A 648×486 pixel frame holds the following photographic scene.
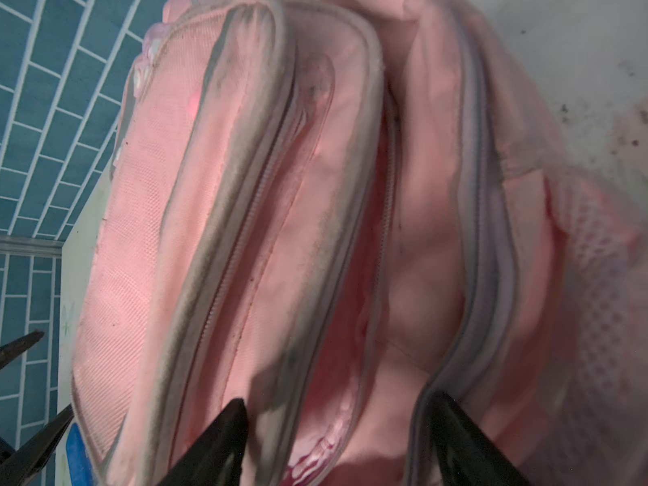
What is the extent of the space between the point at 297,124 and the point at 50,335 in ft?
3.03

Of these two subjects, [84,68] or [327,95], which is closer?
[327,95]

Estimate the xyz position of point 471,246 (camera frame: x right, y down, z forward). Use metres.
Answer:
(0.050, 0.001, 0.090)

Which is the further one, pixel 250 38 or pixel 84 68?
pixel 84 68

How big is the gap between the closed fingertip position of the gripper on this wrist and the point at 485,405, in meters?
0.05

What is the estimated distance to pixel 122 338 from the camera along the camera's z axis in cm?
15.9

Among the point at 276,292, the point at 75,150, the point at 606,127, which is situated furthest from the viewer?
the point at 75,150

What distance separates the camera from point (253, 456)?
85 mm

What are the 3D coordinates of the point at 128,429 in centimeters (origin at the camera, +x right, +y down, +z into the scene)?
(-8.6, 7.6, 12.0)

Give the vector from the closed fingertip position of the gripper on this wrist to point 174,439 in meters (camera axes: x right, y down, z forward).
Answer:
(-0.057, 0.012, 0.004)

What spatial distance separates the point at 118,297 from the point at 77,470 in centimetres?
46.4

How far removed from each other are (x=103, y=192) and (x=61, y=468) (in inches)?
20.42

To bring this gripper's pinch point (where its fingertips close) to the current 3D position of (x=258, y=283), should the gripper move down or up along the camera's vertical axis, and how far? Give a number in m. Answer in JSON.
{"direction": "up", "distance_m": 0.040}

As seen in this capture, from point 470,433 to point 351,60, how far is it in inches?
4.59

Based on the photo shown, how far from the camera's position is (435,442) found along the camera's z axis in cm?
8.5

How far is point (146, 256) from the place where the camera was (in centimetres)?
15.8

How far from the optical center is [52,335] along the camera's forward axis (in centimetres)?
68.8

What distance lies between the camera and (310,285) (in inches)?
3.41

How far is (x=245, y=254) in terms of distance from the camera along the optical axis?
9.7 centimetres

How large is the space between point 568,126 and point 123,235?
0.25 meters

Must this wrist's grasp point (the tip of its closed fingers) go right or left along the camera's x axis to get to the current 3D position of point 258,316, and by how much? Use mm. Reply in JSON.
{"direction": "left", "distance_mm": 26}

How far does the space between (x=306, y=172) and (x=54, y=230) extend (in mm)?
925

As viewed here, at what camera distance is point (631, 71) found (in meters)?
0.12

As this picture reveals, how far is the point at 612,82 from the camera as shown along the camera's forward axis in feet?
0.39

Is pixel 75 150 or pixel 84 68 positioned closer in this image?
pixel 84 68

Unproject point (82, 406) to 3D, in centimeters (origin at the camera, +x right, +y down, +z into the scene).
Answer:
(-14.5, 9.2, 16.6)

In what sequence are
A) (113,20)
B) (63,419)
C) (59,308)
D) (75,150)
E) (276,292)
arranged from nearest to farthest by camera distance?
1. (276,292)
2. (63,419)
3. (113,20)
4. (75,150)
5. (59,308)
